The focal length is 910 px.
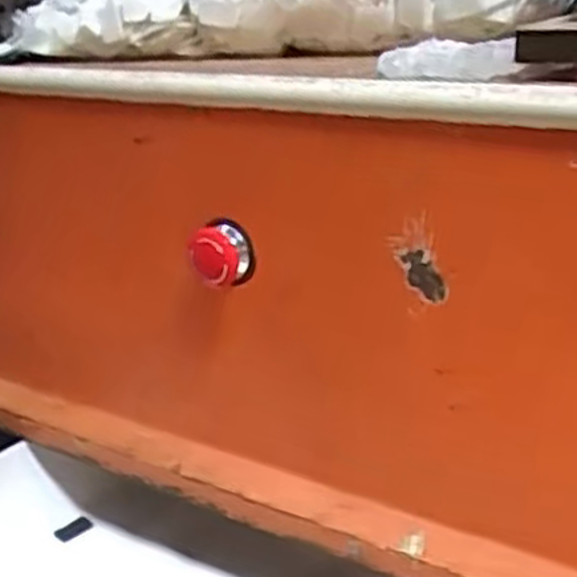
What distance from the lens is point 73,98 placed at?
60.3 cm

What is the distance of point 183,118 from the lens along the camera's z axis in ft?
1.774

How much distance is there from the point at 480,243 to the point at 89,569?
1.362 ft

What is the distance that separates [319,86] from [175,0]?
7.98 inches

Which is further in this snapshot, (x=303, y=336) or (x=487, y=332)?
(x=303, y=336)

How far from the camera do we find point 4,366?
0.761 meters

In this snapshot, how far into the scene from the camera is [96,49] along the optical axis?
0.668m

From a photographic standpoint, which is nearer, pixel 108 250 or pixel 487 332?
pixel 487 332

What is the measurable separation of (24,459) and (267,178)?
35.4 centimetres

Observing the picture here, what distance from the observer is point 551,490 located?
0.492 m

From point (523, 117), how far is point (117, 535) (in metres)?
0.462

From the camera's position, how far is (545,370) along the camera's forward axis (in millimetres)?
472

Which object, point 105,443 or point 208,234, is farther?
point 105,443

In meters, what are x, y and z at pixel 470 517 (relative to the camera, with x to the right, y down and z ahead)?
(0.105, 0.133, 0.526)

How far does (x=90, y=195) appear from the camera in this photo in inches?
25.14

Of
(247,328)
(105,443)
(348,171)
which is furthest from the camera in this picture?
(105,443)

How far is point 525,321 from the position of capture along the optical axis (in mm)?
471

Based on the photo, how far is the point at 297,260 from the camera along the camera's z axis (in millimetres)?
537

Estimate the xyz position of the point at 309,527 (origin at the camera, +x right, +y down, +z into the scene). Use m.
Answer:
(0.013, 0.152, 0.576)

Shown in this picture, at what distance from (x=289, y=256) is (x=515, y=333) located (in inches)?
5.51

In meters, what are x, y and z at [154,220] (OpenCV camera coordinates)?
(-0.089, -0.045, 0.606)

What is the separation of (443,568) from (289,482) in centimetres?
12.3

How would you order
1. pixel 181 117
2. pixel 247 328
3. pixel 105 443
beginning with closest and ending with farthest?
1. pixel 181 117
2. pixel 247 328
3. pixel 105 443
